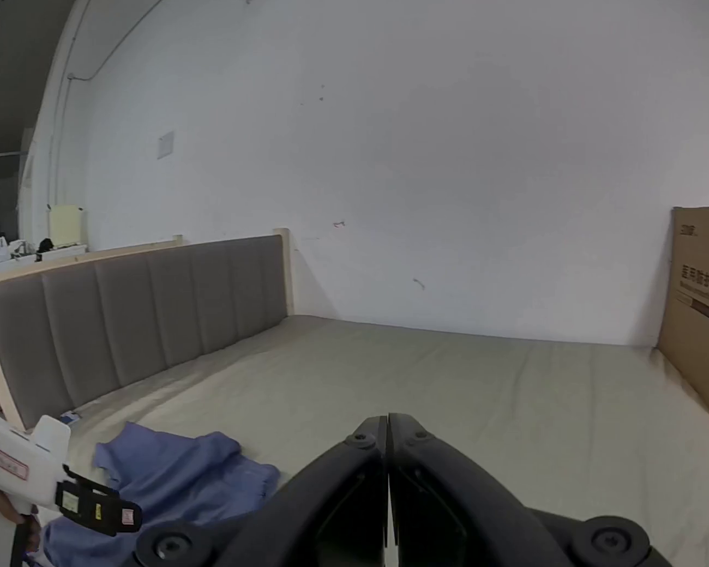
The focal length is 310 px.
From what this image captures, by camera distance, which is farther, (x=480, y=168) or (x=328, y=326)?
(x=328, y=326)

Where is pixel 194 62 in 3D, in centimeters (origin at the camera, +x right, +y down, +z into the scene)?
(-107.5, -140.0, 151.0)

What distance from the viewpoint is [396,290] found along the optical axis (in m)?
1.18

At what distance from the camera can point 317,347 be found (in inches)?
39.44

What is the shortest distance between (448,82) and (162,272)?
113.7 cm

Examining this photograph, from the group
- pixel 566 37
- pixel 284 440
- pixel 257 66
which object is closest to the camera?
pixel 284 440

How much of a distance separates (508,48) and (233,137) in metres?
1.33

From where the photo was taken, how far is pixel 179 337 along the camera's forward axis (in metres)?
0.88

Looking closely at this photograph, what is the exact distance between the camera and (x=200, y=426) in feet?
1.87

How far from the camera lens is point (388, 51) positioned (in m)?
1.00

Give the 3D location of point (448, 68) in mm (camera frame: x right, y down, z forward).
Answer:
(316, -785, 915)

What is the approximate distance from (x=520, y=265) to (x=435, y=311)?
35.2cm

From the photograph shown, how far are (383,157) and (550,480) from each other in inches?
43.42

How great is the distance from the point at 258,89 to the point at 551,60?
1.30 meters

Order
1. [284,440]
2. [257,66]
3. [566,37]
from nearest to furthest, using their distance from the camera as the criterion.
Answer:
[284,440]
[566,37]
[257,66]

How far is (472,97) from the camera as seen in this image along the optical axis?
35.47 inches

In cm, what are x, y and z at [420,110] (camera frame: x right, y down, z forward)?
(22.6, -63.0, 99.8)

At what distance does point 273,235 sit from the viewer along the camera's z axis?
1346 millimetres

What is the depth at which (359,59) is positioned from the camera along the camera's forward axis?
1.06 m

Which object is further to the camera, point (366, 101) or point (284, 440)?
point (366, 101)

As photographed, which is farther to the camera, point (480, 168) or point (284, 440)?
point (480, 168)

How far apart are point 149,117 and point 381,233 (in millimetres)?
2078

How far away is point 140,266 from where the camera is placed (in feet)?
2.50
